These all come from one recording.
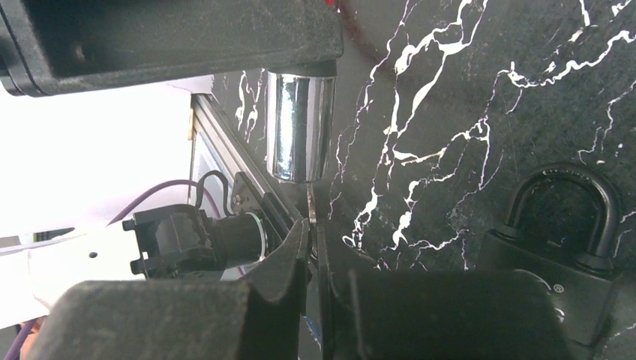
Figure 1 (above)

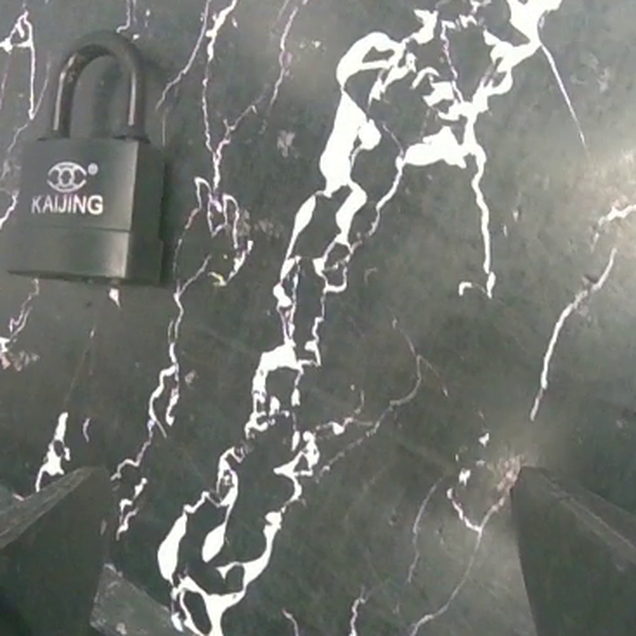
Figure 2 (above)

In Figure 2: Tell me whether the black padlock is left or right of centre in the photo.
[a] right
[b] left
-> [b]
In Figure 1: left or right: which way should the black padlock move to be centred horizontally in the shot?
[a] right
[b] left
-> [b]
